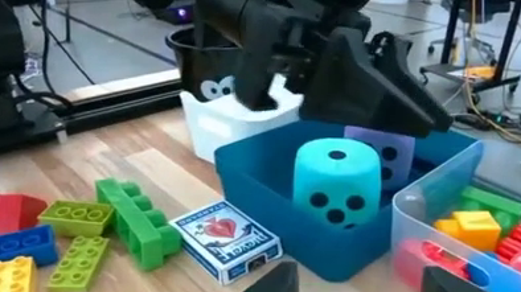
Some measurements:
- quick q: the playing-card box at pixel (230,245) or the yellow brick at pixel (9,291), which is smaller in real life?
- The yellow brick.
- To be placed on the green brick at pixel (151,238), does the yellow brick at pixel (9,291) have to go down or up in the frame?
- Up.
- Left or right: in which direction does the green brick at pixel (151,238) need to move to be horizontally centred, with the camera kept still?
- Right.
